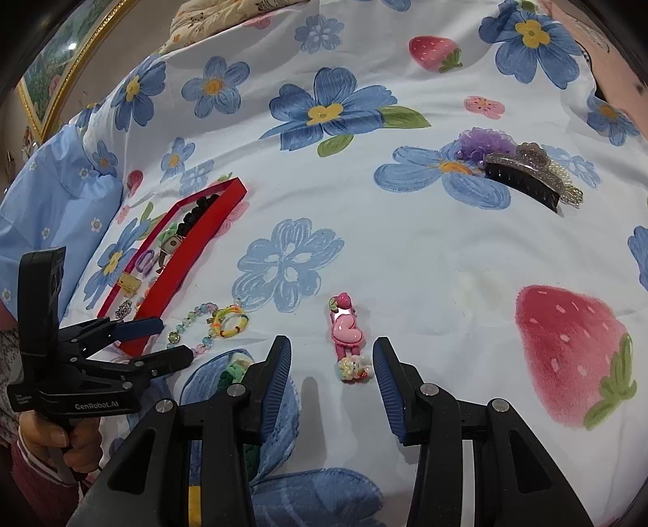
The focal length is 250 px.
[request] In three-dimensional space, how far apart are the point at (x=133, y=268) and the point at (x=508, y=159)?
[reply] 58.3 centimeters
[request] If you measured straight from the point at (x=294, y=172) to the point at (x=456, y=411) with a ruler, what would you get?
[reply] 33.4 centimeters
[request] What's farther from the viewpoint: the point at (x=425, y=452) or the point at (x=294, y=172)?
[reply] The point at (x=294, y=172)
